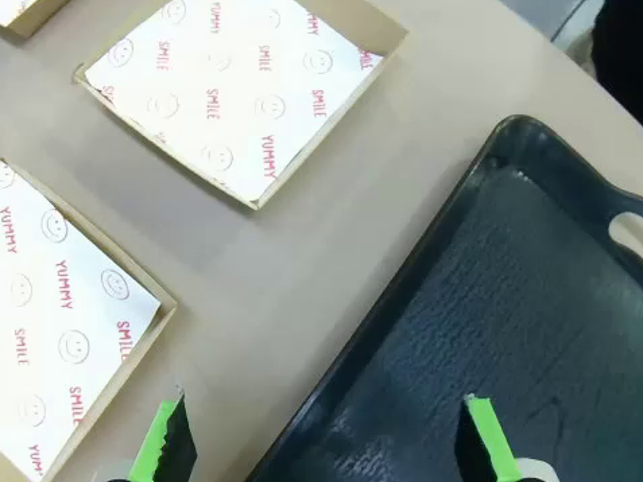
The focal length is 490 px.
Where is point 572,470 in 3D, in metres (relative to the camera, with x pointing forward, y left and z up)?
(0.245, -0.152, -0.136)

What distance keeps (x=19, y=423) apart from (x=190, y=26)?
25.2cm

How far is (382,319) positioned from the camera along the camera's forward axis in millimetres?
242

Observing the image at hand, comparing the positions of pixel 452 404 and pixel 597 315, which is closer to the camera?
pixel 452 404

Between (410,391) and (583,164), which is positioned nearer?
(410,391)

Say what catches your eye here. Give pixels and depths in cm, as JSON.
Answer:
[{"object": "black tray", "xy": [529, 307], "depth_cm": 26.5}, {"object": "tan table", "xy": [287, 280], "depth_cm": 25.0}]

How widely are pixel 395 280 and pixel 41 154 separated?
8.31 inches

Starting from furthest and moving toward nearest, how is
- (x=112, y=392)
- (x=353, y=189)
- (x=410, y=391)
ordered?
(x=353, y=189) > (x=410, y=391) > (x=112, y=392)

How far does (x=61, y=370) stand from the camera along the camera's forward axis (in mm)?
222

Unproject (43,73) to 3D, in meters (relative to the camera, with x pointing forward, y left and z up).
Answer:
(0.260, 0.172, 0.108)

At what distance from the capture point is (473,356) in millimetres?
253

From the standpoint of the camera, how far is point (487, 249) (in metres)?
0.270

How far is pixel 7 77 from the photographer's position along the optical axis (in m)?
0.256

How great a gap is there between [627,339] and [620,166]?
0.123m

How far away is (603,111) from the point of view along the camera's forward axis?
0.313 m

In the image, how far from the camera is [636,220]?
0.293 meters

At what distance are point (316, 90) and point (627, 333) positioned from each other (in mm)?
251

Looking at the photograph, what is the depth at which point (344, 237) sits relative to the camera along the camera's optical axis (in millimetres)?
259
